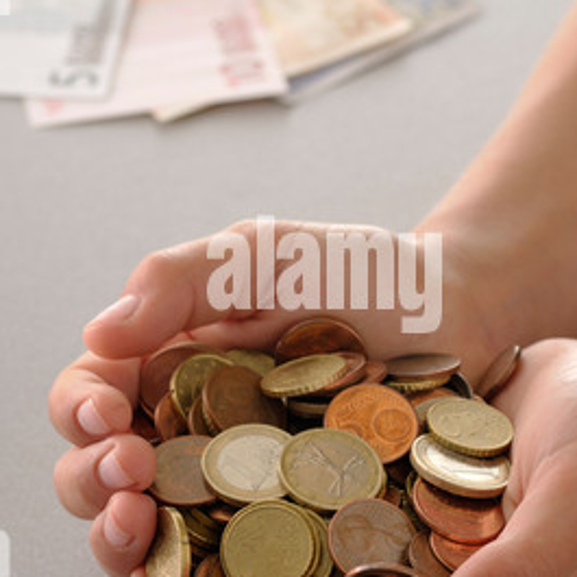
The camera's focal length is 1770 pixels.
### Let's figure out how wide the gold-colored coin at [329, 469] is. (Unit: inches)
0.9

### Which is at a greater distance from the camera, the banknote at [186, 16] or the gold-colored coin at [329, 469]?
banknote

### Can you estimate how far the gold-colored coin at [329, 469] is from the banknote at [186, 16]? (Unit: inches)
10.5

